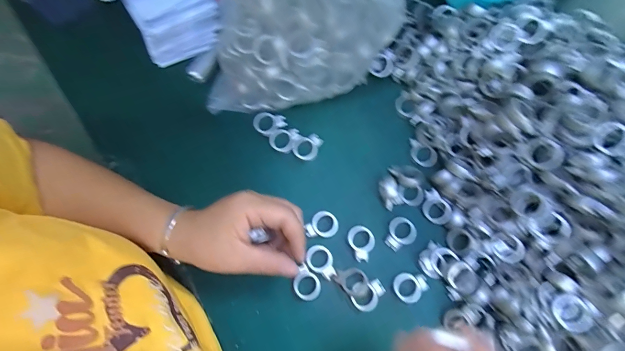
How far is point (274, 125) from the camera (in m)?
0.36
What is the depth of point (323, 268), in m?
0.32
